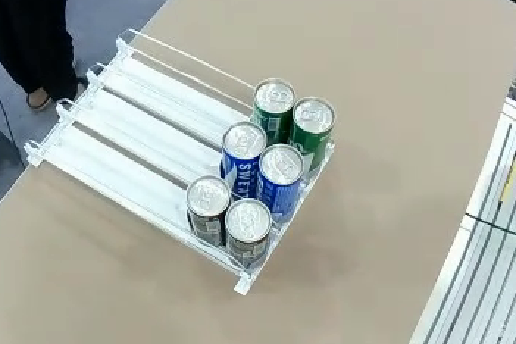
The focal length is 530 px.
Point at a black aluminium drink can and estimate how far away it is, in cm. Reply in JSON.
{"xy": [208, 191], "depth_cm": 60.2}
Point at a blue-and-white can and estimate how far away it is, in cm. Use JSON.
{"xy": [244, 140], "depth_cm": 60.6}
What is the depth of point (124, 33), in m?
1.996
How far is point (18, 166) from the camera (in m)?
1.777
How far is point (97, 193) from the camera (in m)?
0.743
